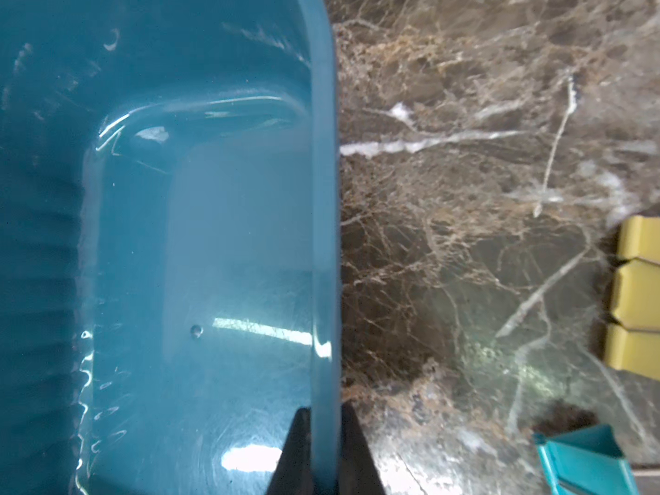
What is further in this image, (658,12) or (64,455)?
(64,455)

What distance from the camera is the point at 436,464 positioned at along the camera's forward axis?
0.13 m

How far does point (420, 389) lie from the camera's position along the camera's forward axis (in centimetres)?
13.3

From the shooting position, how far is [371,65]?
0.466 ft

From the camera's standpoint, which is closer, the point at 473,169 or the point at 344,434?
the point at 344,434

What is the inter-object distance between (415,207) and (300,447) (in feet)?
0.32

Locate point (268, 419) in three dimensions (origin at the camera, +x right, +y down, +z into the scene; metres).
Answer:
(-0.029, 0.073, 0.143)

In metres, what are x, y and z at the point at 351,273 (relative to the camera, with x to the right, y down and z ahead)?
(0.009, 0.011, 0.141)

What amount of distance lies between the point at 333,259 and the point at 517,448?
0.12 metres

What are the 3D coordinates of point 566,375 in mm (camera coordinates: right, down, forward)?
(90, 46, 122)

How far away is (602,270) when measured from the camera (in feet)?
0.40

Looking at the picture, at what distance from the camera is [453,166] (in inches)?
5.25

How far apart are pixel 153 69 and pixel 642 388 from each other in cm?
24.0

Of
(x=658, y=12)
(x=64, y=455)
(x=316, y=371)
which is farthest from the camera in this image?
(x=64, y=455)

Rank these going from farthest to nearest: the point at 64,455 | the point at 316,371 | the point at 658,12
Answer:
the point at 64,455 → the point at 658,12 → the point at 316,371

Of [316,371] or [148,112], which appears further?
[148,112]

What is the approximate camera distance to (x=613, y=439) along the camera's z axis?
0.11 metres

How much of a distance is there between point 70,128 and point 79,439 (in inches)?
6.02

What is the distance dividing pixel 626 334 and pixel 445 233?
67 millimetres

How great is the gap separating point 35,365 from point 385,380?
0.17m

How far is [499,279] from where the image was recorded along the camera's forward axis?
12.8cm

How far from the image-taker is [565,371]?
0.12 metres

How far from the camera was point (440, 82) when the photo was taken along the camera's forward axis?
0.445 ft
